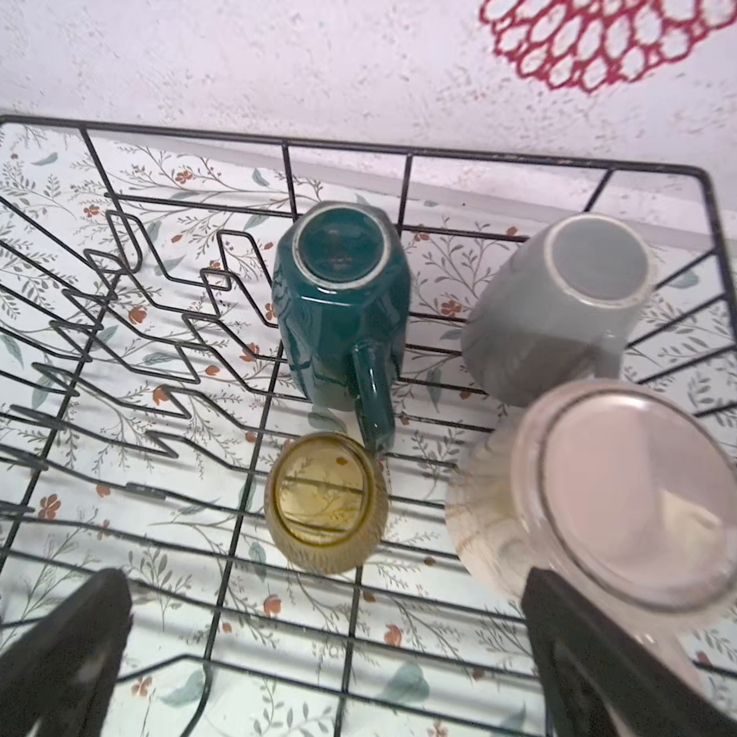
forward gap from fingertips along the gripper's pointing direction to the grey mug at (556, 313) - 13.2 cm.
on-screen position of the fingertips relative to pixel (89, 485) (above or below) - Below.
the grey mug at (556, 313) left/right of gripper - Right.
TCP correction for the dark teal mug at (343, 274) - 0.5 cm right and 3.5 cm up.
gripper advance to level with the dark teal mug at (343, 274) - 12.7 cm.
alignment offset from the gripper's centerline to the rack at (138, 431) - 14.7 cm left and 9.8 cm down.
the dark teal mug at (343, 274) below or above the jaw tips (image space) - Above.
